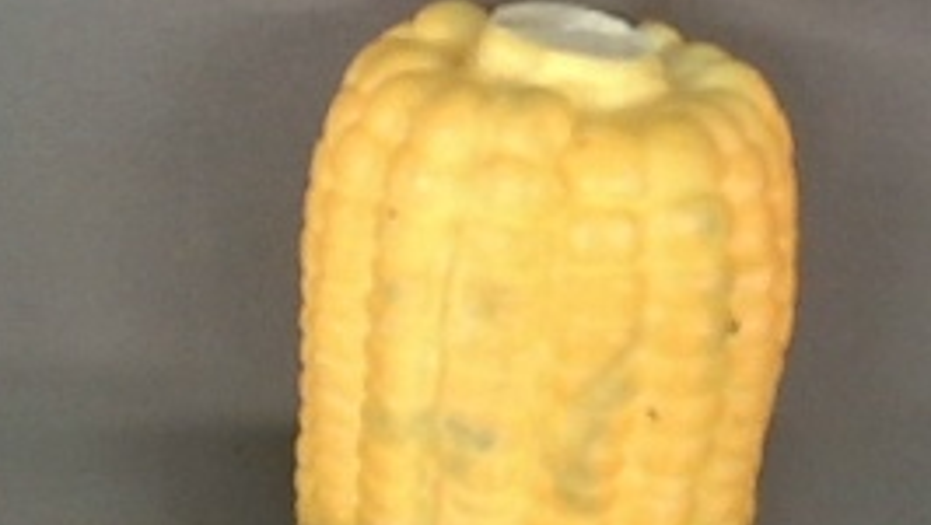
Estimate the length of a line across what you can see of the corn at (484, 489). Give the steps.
Real span ≈ 4.5 cm
Opposite edges: (298, 486), (753, 495)
Apparent span = √((753 − 298)² + (495 − 486)²) = 455 px
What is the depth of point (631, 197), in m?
0.117
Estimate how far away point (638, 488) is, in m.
0.125
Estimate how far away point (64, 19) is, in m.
0.156
